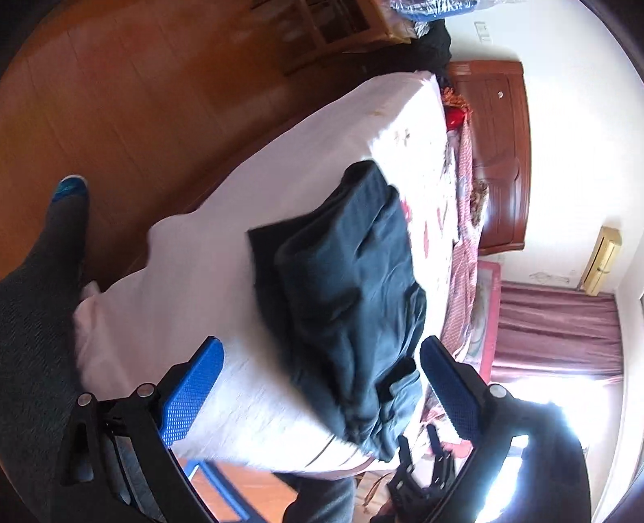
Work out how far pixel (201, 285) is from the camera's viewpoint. Somewhere near 13.9 cm.
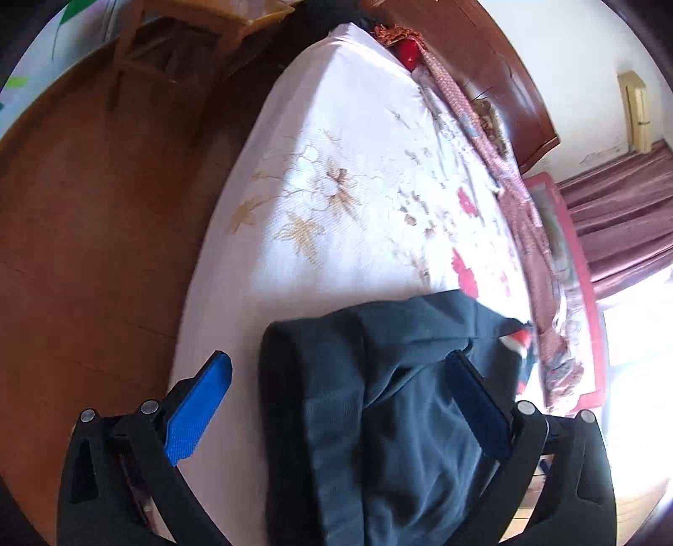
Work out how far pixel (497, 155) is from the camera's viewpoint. Somewhere near 89.3 cm.
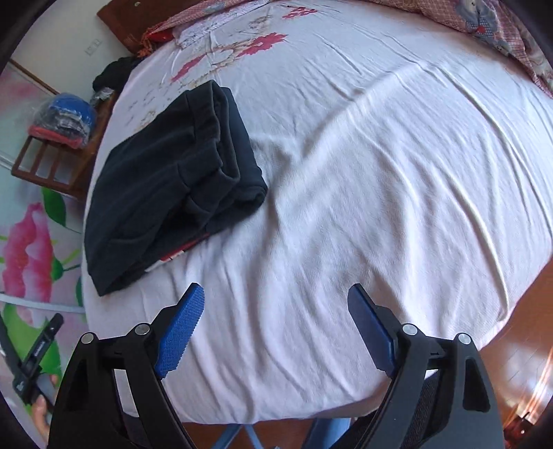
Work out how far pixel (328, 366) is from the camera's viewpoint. Somewhere near 16.3 cm.
